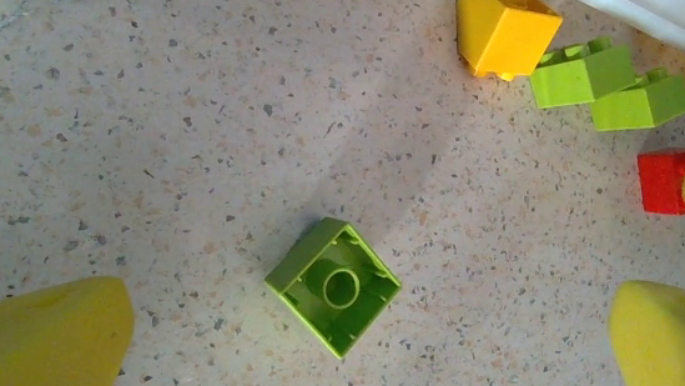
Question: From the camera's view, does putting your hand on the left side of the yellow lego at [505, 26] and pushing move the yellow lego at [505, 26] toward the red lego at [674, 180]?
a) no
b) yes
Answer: b)

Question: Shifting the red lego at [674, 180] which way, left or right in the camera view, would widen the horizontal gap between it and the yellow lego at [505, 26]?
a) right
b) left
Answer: a)

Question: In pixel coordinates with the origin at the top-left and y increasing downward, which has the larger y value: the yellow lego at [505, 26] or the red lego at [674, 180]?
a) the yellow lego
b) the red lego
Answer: b)

